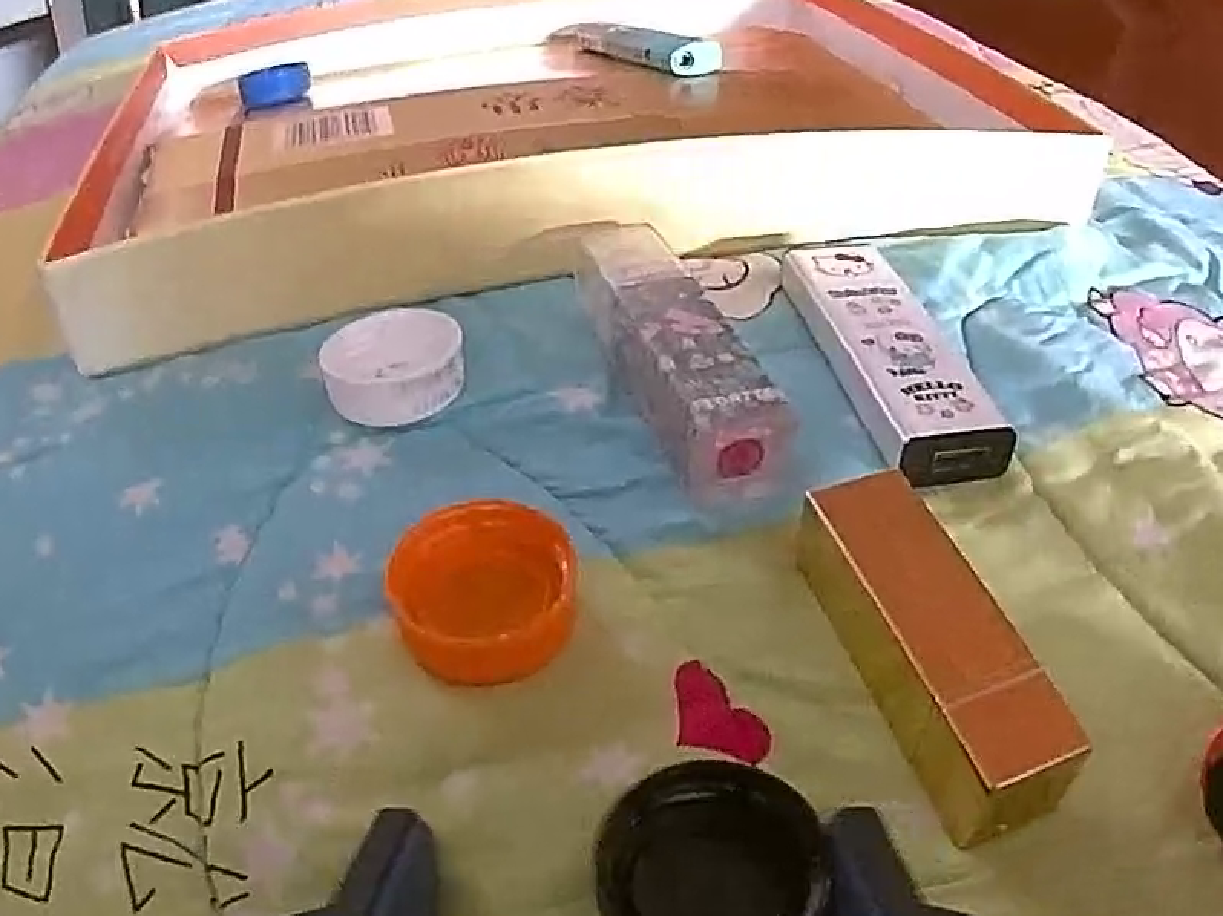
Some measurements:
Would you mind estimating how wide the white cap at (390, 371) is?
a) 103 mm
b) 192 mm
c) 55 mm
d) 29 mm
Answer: d
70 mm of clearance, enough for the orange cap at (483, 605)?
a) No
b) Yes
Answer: b
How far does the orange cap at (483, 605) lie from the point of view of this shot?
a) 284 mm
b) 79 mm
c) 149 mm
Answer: c
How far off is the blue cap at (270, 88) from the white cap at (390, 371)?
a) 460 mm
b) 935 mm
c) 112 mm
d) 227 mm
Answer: d
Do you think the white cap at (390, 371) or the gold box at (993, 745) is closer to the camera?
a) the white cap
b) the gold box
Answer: b
